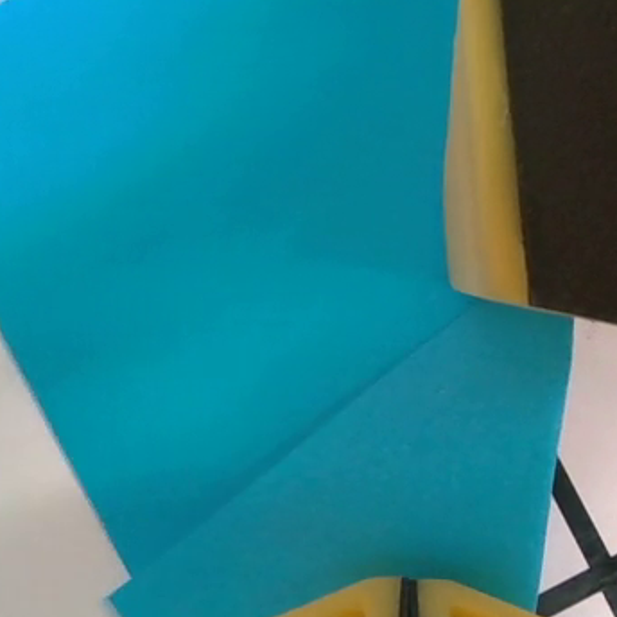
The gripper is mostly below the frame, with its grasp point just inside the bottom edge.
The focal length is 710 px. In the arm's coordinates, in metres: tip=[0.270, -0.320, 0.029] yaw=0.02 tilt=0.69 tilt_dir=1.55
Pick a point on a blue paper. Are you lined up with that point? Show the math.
Blue paper: at (174, 153)
Going straight down, the gripper lands at: (405, 594)
Offset right in the picture ≈ -0.042 m
Offset up in the picture ≈ 0.078 m
Picture right, in the arm's axes = (cos(yaw), sin(yaw)) = (cos(0.02), sin(0.02)) = (1.000, 0.020)
Picture up, in the arm's axes = (-sin(yaw), cos(yaw)) = (-0.020, 1.000)
Move = offset right * picture right + offset up * picture up = -0.042 * (1.000, 0.020) + 0.078 * (-0.020, 1.000) = (-0.044, 0.077) m
Goal = tip + move = (0.270, -0.320) + (-0.044, 0.077) = (0.226, -0.243) m
Distance to move = sqrt((-0.044)^2 + 0.077^2) = 0.089 m
Lined up (within 0.02 m)? 0.089 >= 0.02, so no
